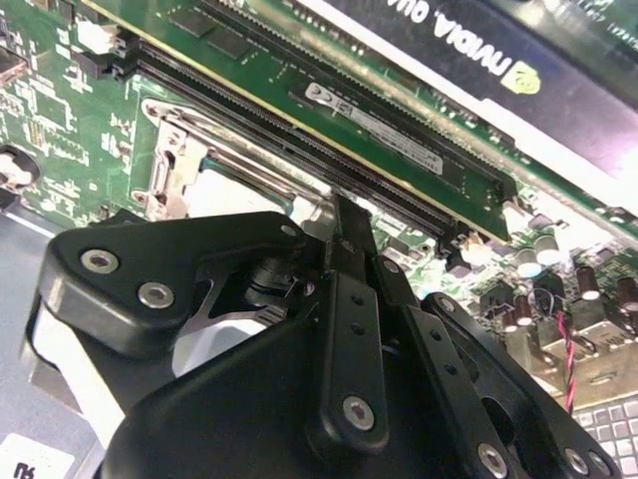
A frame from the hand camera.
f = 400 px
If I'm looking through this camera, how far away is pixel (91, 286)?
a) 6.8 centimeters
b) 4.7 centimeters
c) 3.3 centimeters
a) 6.8 centimeters
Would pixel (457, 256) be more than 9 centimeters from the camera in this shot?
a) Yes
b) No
a) Yes
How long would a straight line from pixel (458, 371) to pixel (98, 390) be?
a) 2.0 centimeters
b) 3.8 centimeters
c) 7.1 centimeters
c) 7.1 centimeters
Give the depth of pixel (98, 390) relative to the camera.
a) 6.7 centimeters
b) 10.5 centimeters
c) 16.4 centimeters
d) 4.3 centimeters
a) 6.7 centimeters
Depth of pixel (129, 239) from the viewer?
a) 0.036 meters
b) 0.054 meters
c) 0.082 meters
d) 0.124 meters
c) 0.082 meters
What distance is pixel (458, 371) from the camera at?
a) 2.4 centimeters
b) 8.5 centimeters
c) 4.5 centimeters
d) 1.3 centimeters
b) 8.5 centimeters
